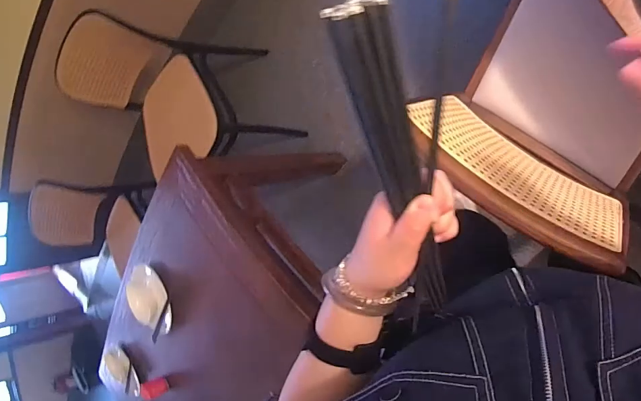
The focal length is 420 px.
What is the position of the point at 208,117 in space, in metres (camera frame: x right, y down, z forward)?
(-0.364, -0.244, 1.275)

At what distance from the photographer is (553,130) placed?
78.7cm

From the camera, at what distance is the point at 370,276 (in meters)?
0.309

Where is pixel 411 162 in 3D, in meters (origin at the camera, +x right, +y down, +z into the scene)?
(0.059, -0.025, 0.267)

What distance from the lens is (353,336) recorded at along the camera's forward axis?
1.120 feet

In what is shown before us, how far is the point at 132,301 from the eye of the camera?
110.8 cm

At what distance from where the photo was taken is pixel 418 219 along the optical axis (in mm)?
273

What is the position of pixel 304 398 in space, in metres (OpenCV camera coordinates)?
(-0.026, 0.183, 0.358)

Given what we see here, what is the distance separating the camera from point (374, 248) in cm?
30.1

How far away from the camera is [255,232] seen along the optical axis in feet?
3.073

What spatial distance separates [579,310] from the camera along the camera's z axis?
0.825 feet

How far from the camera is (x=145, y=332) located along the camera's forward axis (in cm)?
110.3
